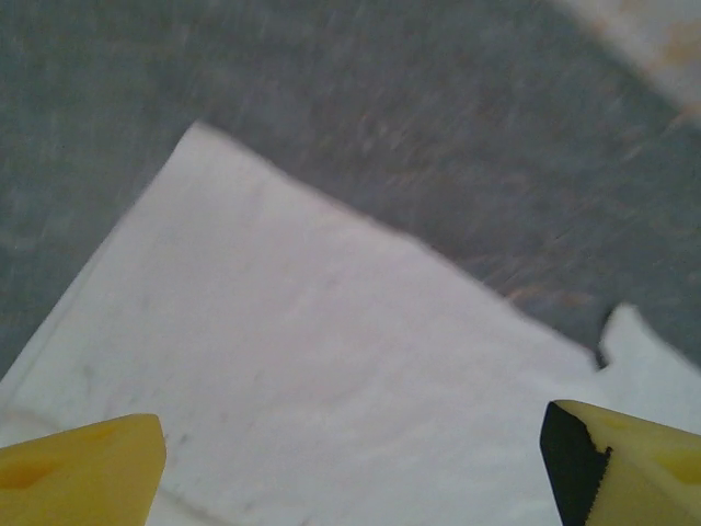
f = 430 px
As seen in the photo, which lies farther from the camera: the point at (520, 32) or the t-shirt at (307, 373)?
The more distant is the point at (520, 32).

For this image, determine the depth of the point at (256, 489).
Estimated at 11.6 inches.

Is the point at (246, 223) further away from the camera than the point at (553, 185)? Write 1 for yes and 0 for no.
0

Check: the point at (612, 327) nearer than 8 inches to camera? Write 1 for yes and 0 for no.
0

How far do you reckon the t-shirt at (307, 373) is from the point at (256, 489)?
Estimated: 3.3 inches.

If I drew a straight line from the point at (553, 185) to the point at (520, 32), how long would it be?
My estimate is 5.7 inches.

